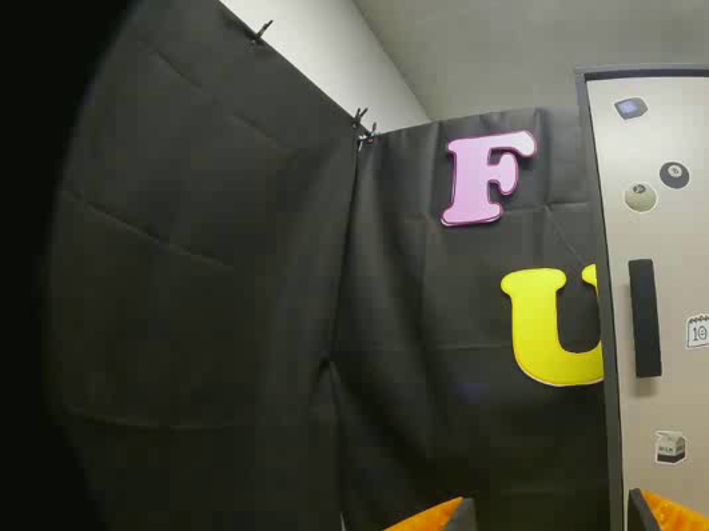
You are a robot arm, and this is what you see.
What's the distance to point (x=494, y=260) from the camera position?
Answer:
92.8 centimetres, roughly.
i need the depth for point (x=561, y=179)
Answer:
It's 93.3 centimetres away.
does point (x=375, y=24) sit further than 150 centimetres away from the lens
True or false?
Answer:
True.
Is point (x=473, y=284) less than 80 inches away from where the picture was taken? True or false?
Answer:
True.
